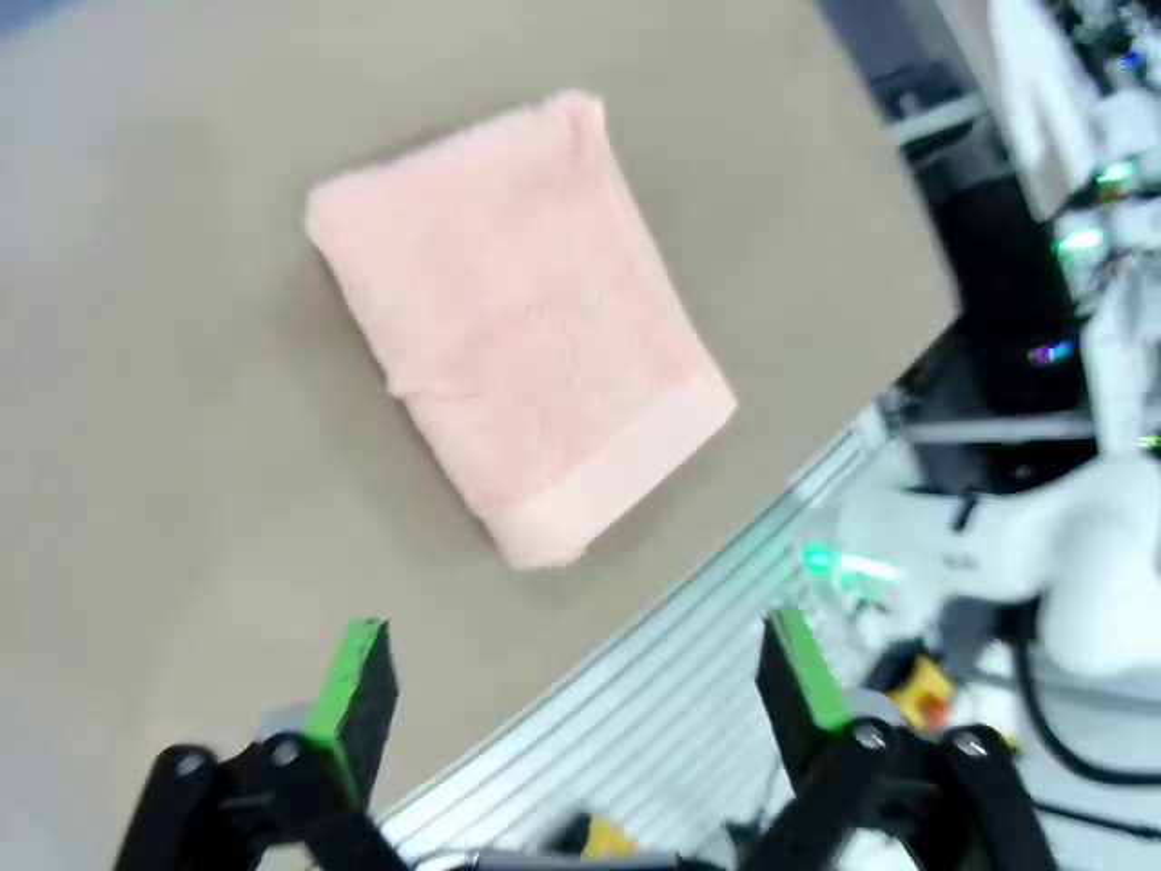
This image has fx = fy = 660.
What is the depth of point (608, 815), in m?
0.622
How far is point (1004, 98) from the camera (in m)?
1.143
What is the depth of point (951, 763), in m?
0.085
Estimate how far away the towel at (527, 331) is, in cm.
38.3
